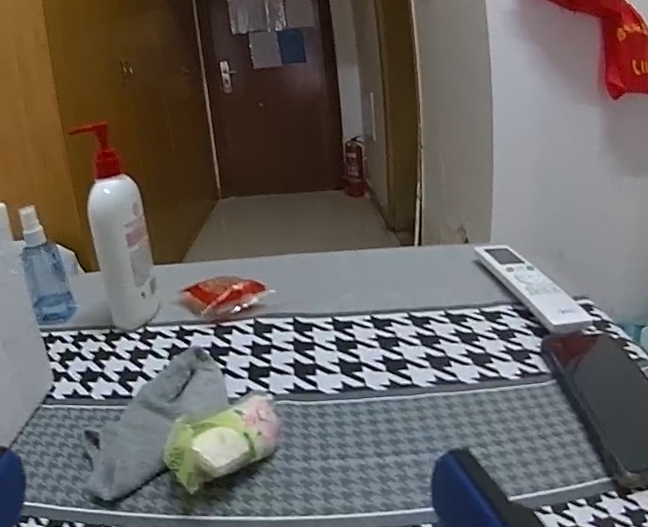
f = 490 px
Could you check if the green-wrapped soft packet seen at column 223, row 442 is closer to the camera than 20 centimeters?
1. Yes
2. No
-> 2.
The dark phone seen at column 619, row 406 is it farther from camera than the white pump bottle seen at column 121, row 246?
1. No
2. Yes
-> 1.
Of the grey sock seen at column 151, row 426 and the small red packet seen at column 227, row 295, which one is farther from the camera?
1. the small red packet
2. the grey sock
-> 1.
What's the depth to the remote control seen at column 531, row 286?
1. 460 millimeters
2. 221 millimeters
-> 1.
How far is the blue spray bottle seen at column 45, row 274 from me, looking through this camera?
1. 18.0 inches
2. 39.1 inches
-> 1.
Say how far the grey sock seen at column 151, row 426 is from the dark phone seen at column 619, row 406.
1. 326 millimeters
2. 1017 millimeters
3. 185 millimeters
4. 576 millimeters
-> 1.
